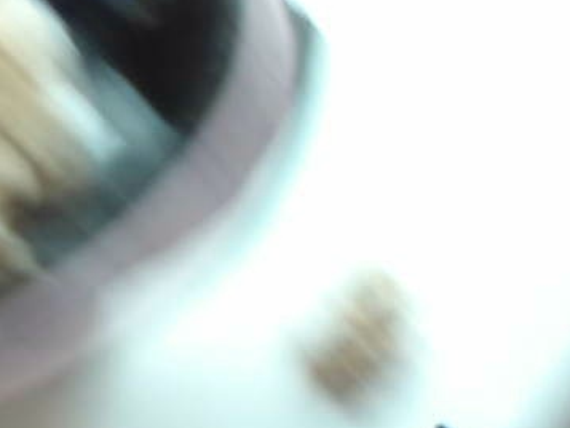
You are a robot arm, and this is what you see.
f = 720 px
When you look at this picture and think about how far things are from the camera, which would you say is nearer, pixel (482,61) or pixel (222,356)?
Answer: pixel (222,356)
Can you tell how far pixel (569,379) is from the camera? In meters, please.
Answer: 0.475 m
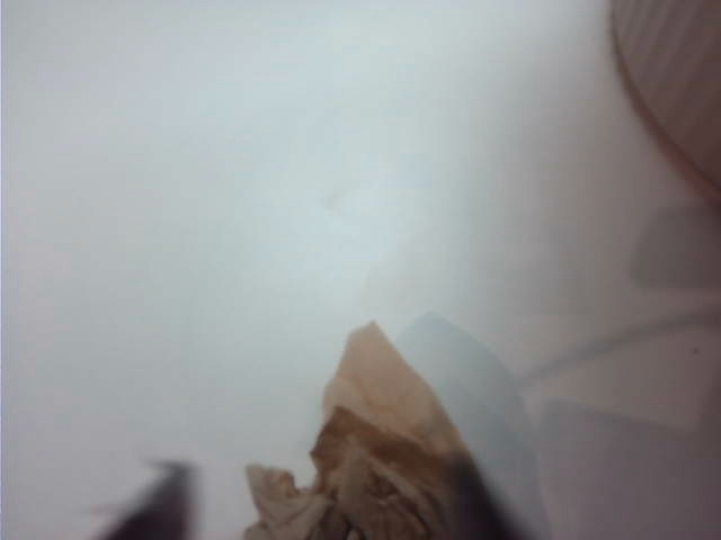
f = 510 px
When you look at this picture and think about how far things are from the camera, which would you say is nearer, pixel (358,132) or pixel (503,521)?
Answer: pixel (503,521)
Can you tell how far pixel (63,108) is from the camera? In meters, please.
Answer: 0.189 m
